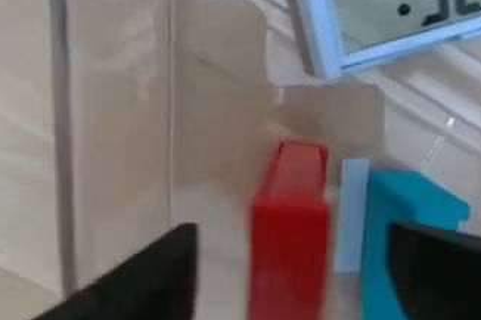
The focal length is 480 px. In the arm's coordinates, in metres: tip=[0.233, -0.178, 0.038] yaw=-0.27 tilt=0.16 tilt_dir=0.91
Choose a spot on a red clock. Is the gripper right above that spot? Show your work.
Red clock: pixel (289, 249)
Spot straight below the gripper: (300, 245)
Gap right in the picture ≈ -0.003 m
Gap up in the picture ≈ 0.002 m
Picture right, in the arm's axes = (cos(yaw), sin(yaw)) = (cos(-0.27), sin(-0.27)) = (0.964, -0.267)
Picture up, in the arm's axes = (-sin(yaw), cos(yaw)) = (0.267, 0.964)
Move = gap right × picture right + gap up × picture up = -0.003 × (0.964, -0.267) + 0.002 × (0.267, 0.964) = (-0.002, 0.003) m
Target = tip + move = (0.233, -0.178) + (-0.002, 0.003) = (0.231, -0.175) m
Length of the move = √((-0.002)² + 0.003²) = 0.004 m
Lined up (within 0.02 m)? 0.004 < 0.02, so yes
